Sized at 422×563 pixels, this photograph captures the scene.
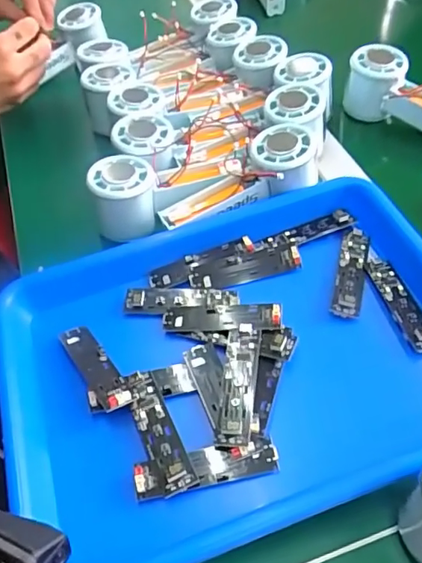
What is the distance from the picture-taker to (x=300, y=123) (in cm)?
48.5

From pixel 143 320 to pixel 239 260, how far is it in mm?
93

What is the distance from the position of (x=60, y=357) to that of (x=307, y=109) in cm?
31.2

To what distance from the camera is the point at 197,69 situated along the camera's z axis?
0.593 m

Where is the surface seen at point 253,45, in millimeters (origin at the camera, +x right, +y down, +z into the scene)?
(47, -257, 582)

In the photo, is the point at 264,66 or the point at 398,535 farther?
the point at 264,66

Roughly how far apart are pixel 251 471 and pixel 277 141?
0.915 ft

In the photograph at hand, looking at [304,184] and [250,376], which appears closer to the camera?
[250,376]

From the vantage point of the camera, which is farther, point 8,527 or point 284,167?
point 284,167

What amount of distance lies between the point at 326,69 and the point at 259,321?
285mm

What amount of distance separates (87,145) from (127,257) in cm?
24.7

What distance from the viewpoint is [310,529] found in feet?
1.045

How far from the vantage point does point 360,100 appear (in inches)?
22.57

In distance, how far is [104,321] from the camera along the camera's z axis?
43.9 centimetres

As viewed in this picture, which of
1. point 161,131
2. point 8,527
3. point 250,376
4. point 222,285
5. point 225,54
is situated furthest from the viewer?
point 225,54

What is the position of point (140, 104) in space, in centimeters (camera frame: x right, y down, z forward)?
(-7.0, -17.6, 53.2)

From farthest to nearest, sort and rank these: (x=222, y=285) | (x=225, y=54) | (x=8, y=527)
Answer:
(x=225, y=54) > (x=222, y=285) > (x=8, y=527)

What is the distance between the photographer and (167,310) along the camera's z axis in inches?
16.68

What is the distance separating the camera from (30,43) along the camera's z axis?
0.594m

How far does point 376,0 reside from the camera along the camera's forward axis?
0.924 m

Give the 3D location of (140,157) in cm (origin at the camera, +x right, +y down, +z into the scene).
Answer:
(-6.4, -11.3, 48.5)

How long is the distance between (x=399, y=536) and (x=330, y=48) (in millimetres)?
906

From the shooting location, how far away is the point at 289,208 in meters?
0.463
